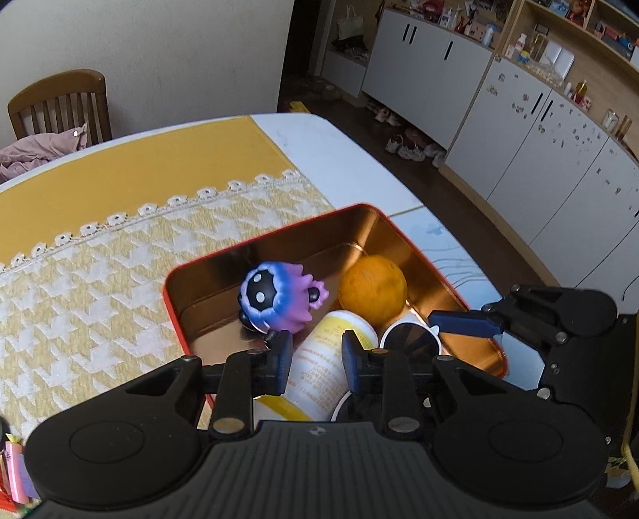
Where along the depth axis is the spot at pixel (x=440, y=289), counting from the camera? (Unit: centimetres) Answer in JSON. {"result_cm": 22.2}
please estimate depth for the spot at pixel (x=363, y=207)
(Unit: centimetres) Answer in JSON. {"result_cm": 24.8}
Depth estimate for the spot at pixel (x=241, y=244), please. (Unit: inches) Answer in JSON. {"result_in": 7.8}
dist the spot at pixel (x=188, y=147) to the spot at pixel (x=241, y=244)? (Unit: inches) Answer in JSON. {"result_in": 9.7}
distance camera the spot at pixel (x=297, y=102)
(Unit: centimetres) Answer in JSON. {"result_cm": 146.3}
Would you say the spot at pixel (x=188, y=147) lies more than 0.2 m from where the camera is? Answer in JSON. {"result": true}
